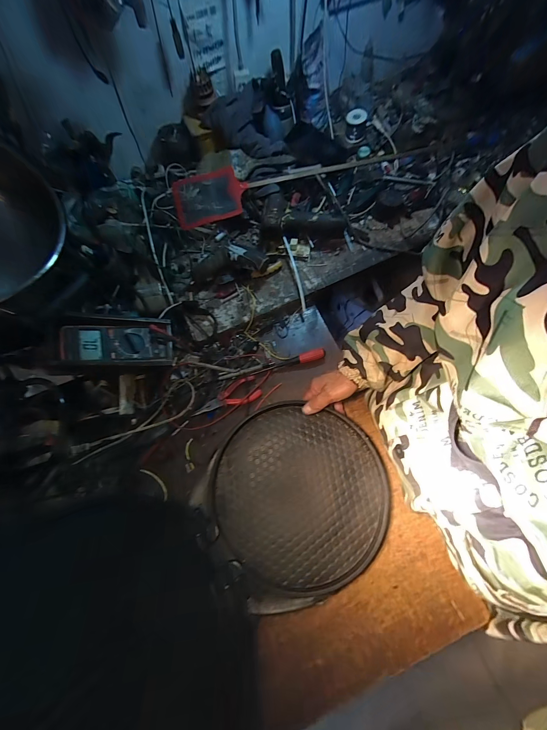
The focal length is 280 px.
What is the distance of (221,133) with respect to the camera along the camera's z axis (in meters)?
0.70

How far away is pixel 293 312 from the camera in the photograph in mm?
658

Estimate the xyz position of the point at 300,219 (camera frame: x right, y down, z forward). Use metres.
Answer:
(0.063, -0.334, 0.644)

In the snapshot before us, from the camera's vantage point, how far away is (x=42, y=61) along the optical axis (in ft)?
1.70

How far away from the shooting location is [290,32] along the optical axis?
0.75 metres

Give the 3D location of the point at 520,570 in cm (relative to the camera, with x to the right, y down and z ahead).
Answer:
(26.3, 21.9, 30.0)

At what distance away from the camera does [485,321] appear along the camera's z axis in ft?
0.79

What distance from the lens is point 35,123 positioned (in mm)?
600

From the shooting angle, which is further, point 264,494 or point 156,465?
point 156,465

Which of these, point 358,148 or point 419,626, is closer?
point 419,626

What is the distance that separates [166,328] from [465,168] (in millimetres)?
883

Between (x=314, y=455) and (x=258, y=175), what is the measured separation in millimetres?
684

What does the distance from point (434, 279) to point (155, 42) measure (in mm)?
764

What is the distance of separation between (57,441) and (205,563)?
29.7cm

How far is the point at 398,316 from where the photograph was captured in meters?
0.42

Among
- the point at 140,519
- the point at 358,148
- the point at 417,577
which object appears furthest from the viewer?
the point at 358,148

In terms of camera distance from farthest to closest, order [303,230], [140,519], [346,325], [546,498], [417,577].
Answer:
1. [346,325]
2. [303,230]
3. [417,577]
4. [140,519]
5. [546,498]

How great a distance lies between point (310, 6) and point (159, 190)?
614 millimetres

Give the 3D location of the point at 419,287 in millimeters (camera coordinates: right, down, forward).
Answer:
(213, -112, 410)

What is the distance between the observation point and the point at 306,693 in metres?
0.42

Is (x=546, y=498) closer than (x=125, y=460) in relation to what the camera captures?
Yes

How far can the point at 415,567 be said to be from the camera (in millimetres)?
475

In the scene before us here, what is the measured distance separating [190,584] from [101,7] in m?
1.00
